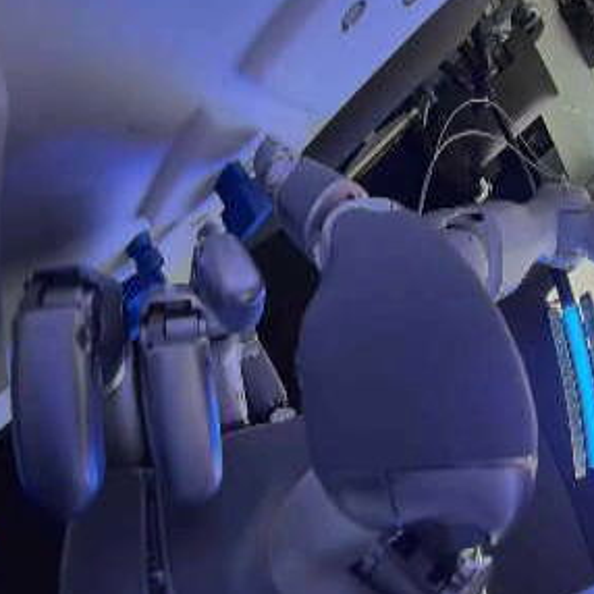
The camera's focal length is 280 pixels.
Input: I want to know how far the surface at x=123, y=258 is from the camera. No need to be exact. Tell me briefly.
Output: The depth of the surface at x=123, y=258 is 0.13 meters.
Input: Does the camera see the surface at x=534, y=100 at a greater distance than the surface at x=144, y=152? Reply YES or NO.
Output: YES
Input: Which is the more faraway one, the surface at x=50, y=239 or the surface at x=246, y=119? Use a full sentence.
Output: Of the pair the surface at x=50, y=239 and the surface at x=246, y=119, the one farther out is the surface at x=246, y=119.
Input: Between the surface at x=491, y=100 and the surface at x=133, y=175, which is at greater depth? Use a full sentence.
Output: Ranking the surface at x=491, y=100 and the surface at x=133, y=175 by depth, the farther comes out as the surface at x=491, y=100.
